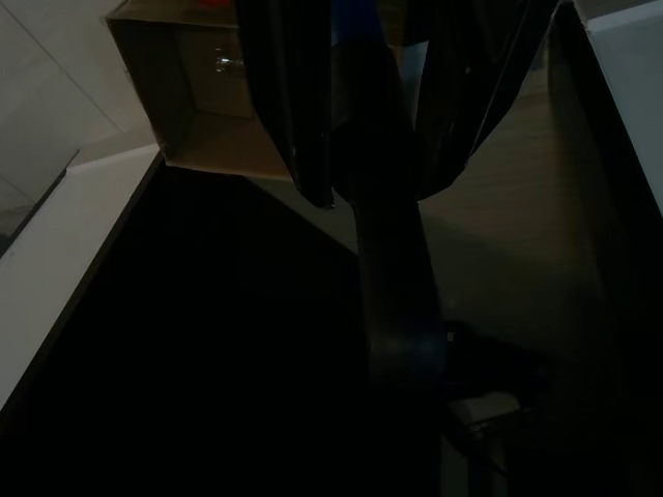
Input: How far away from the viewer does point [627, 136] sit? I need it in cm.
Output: Approximately 51.4cm.
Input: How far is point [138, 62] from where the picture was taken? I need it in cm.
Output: Approximately 65.3cm.
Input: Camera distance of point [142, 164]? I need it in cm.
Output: Approximately 85.9cm.
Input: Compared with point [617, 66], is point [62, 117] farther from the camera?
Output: Yes.
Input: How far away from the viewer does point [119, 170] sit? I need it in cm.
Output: Approximately 89.8cm.
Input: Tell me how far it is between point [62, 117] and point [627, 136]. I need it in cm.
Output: Approximately 106.7cm.
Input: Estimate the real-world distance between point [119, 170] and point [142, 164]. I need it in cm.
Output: Approximately 7.9cm.
